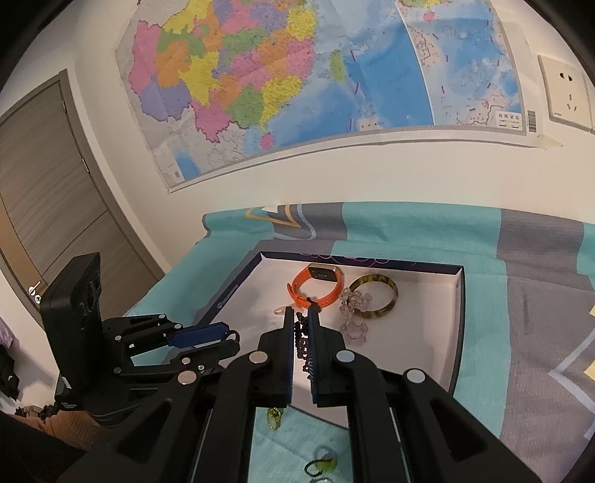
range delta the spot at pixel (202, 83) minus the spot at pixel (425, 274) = 98 mm.
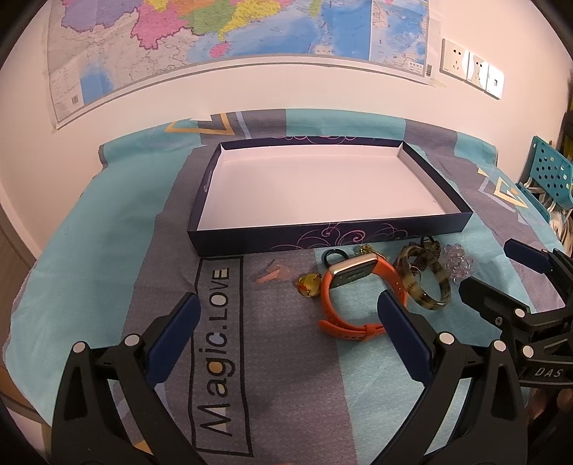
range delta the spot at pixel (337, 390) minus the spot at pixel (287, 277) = -63 mm.
